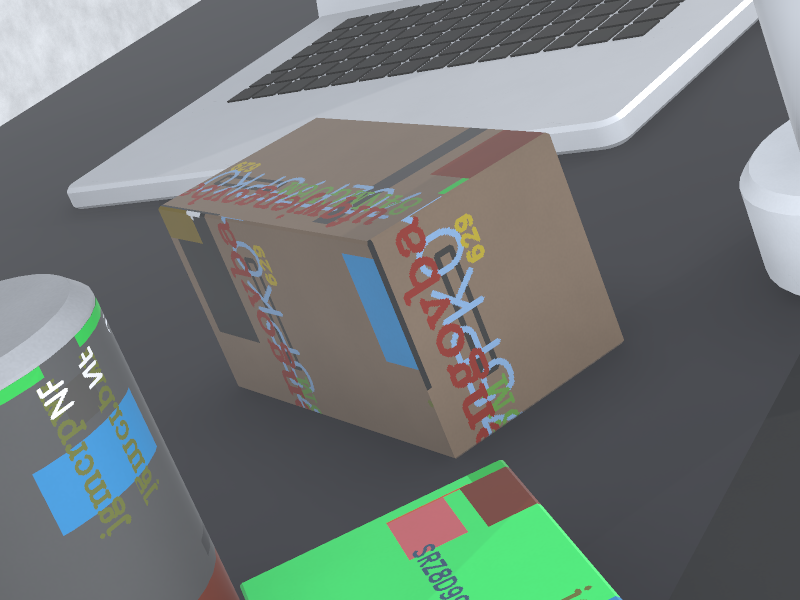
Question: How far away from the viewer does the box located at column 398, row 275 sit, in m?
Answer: about 0.500 meters

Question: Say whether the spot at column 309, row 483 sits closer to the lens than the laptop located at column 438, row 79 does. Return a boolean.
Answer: true

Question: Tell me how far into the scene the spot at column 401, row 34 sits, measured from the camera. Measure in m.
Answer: about 0.954 meters

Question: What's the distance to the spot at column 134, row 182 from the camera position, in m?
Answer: about 0.889 meters

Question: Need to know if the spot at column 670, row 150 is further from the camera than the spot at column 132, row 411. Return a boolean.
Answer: true

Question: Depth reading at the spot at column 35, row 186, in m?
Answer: about 1.007 meters

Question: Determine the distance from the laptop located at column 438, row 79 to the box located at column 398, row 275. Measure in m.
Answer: about 0.363 meters

